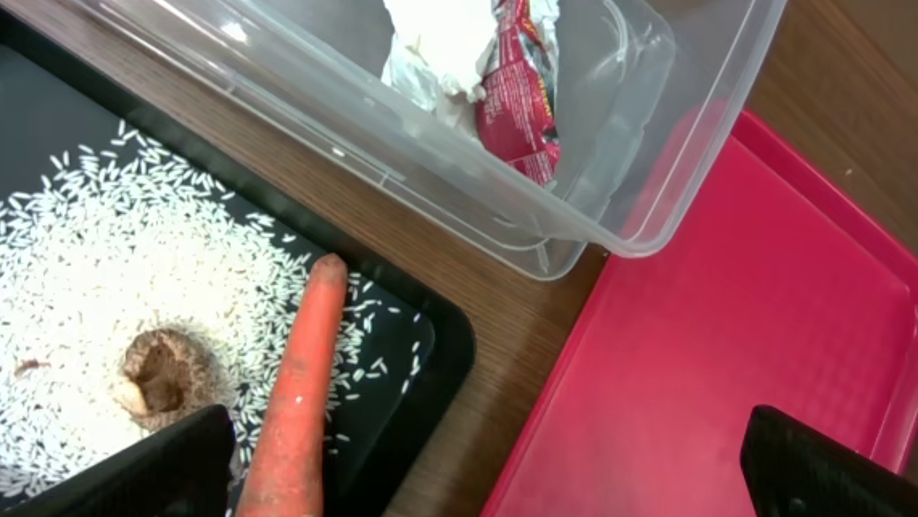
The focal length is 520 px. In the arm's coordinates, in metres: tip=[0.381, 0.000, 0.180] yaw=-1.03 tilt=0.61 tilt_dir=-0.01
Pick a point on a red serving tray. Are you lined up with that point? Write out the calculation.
Red serving tray: pixel (780, 313)
Where the gripper would land, going straight down: (367, 331)
Gap right in the image ~ 0.287 m
Gap up in the image ~ 0.004 m
Image right, in the arm's axes = (cos(yaw), sin(yaw)) = (cos(-1.03), sin(-1.03)) = (0.515, -0.857)
Image up, in the arm's axes = (-sin(yaw), cos(yaw)) = (0.857, 0.515)
Move = gap right * image right + gap up * image up = 0.287 * (0.515, -0.857) + 0.004 * (0.857, 0.515) = (0.151, -0.244) m
New position = tip + move = (0.381, 0.000) + (0.151, -0.244) = (0.532, -0.244) m
Length of the move = sqrt(0.151**2 + (-0.244)**2) = 0.287 m
Lined up (within 0.02 m)? 0.287 >= 0.02, so no
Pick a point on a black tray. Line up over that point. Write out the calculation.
Black tray: pixel (58, 110)
Where the gripper would land, going straight down: (367, 331)
Gap right in the image ~ -0.138 m
Gap up in the image ~ 0.101 m
Image right, in the arm's axes = (cos(yaw), sin(yaw)) = (cos(-1.03), sin(-1.03)) = (0.515, -0.857)
Image up, in the arm's axes = (-sin(yaw), cos(yaw)) = (0.857, 0.515)
Move = gap right * image right + gap up * image up = -0.138 * (0.515, -0.857) + 0.101 * (0.857, 0.515) = (0.015, 0.170) m
New position = tip + move = (0.381, 0.000) + (0.015, 0.170) = (0.396, 0.170) m
Length of the move = sqrt(0.015**2 + 0.170**2) = 0.171 m
Already lined up (within 0.02 m)? 0.171 >= 0.02, so no
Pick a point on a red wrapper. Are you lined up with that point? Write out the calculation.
Red wrapper: pixel (516, 123)
Where the gripper would land, going straight down: (367, 331)
Gap right in the image ~ 0.061 m
Gap up in the image ~ 0.102 m
Image right, in the arm's axes = (cos(yaw), sin(yaw)) = (cos(-1.03), sin(-1.03)) = (0.515, -0.857)
Image up, in the arm's axes = (-sin(yaw), cos(yaw)) = (0.857, 0.515)
Move = gap right * image right + gap up * image up = 0.061 * (0.515, -0.857) + 0.102 * (0.857, 0.515) = (0.119, 0.000) m
New position = tip + move = (0.381, 0.000) + (0.119, 0.000) = (0.500, 0.000) m
Length of the move = sqrt(0.119**2 + 0.000**2) = 0.119 m
Lined up (within 0.02 m)? 0.119 >= 0.02, so no
